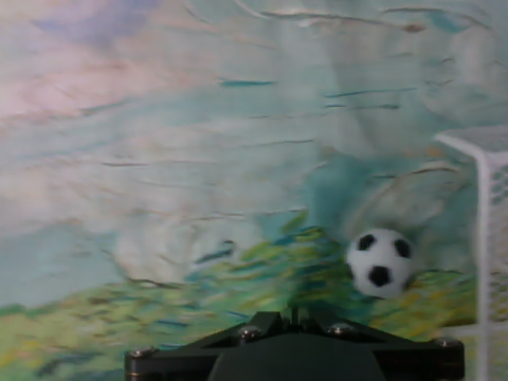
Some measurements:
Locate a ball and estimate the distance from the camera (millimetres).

(379, 262), 222 millimetres

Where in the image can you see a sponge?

There isn't a sponge in this view.

